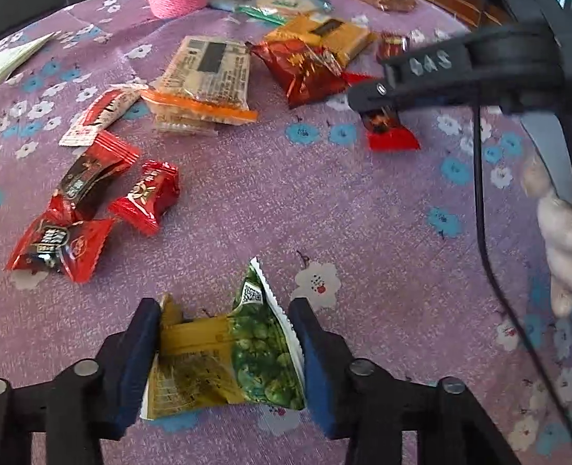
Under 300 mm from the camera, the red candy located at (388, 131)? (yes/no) yes
